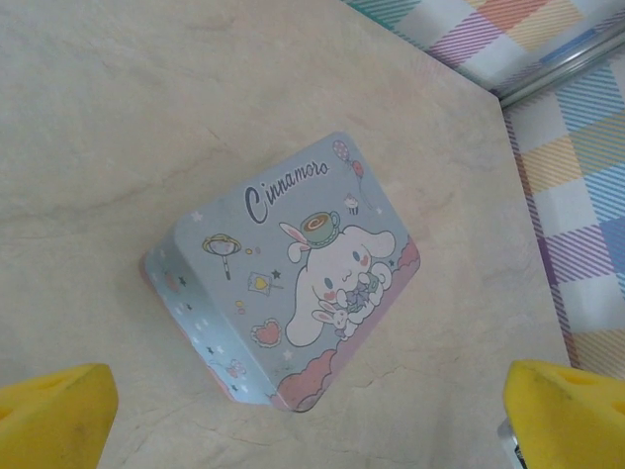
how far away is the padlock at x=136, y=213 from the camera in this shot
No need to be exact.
I don't see any padlock in this image.
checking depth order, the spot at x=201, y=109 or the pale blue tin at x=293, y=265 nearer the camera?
the pale blue tin at x=293, y=265
